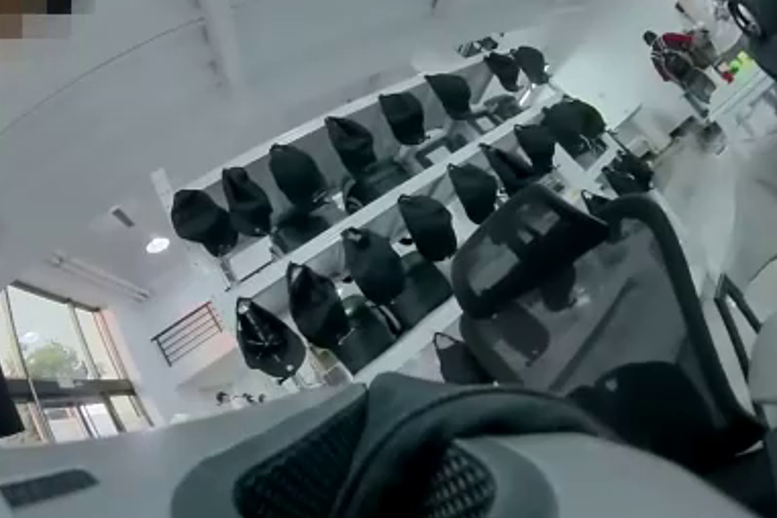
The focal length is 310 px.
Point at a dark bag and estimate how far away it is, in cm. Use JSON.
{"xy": [376, 268], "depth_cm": 88.1}
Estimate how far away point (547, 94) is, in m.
1.596
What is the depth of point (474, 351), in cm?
74.8
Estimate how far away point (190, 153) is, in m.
2.126
